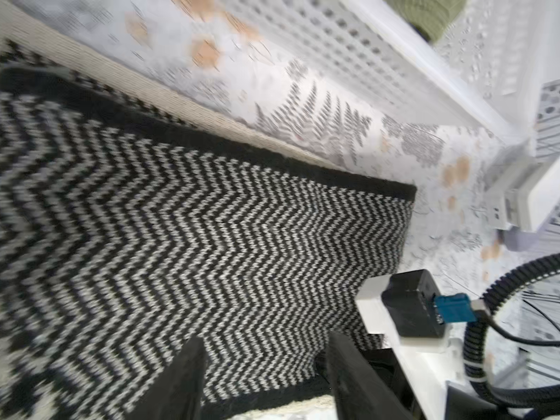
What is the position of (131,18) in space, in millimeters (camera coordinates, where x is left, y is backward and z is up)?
(99, -150, 119)

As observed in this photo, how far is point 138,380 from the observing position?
163mm

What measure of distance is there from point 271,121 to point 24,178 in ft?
0.56

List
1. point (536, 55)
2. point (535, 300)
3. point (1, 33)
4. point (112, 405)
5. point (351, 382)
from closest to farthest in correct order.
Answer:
point (351, 382)
point (1, 33)
point (112, 405)
point (536, 55)
point (535, 300)

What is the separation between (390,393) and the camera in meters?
0.07

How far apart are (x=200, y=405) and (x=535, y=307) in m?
0.81

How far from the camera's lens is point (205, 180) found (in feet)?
0.57

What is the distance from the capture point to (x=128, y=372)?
0.16 m

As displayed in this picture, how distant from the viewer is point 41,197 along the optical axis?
12.6 centimetres

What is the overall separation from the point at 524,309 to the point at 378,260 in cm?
58.8

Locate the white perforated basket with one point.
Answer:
[377,55]

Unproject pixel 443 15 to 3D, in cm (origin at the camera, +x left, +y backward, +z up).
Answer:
(-14.7, -22.8, 16.6)

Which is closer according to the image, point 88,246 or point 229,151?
point 88,246

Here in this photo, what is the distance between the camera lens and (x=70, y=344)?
0.457 ft

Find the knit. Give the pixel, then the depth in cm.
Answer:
(177,224), 16.7 cm

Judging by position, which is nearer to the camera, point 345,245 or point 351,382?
point 351,382

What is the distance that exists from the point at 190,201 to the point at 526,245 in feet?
1.83

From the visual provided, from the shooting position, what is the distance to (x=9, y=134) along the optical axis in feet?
0.38

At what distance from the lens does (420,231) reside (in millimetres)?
334
